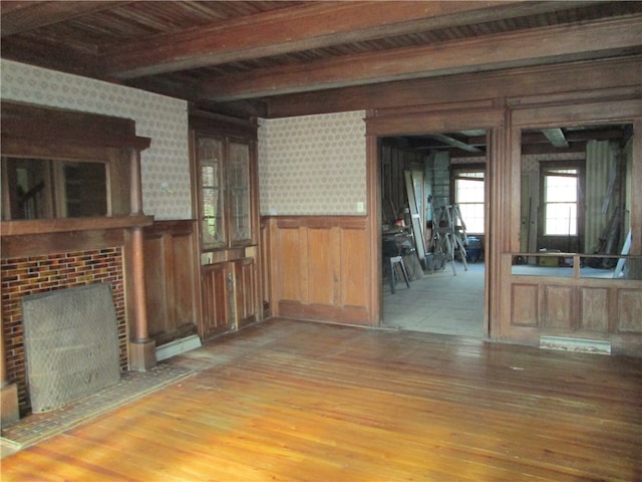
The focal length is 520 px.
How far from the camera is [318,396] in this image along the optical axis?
4020mm

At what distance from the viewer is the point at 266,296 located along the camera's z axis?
665cm

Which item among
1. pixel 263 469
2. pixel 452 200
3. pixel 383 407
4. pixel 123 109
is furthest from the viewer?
pixel 452 200

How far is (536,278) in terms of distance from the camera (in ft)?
17.2

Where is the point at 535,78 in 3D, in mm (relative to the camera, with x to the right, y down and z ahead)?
(2108, -1594, 5098)

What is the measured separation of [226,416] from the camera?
3.69 meters

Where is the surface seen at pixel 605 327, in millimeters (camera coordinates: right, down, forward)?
(2732, 834, 4977)

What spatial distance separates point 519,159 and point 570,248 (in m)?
7.43

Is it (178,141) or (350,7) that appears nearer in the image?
(350,7)

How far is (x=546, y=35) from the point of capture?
412 cm

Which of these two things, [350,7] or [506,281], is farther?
[506,281]

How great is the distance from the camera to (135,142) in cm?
453

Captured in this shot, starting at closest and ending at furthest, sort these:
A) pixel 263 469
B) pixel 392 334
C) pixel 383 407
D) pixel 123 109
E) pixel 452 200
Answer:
pixel 263 469 → pixel 383 407 → pixel 123 109 → pixel 392 334 → pixel 452 200

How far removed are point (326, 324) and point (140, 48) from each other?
3657 mm

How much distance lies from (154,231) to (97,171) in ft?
2.71

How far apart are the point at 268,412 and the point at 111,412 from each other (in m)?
1.15

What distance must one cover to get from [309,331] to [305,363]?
113 centimetres

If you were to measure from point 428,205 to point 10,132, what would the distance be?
9451mm

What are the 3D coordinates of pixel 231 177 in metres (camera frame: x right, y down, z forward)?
(-1.05, -0.74, 6.05)

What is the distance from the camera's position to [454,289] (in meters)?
8.49

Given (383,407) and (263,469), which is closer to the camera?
(263,469)

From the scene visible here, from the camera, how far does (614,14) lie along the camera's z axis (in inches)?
152

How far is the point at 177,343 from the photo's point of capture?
5.20 metres
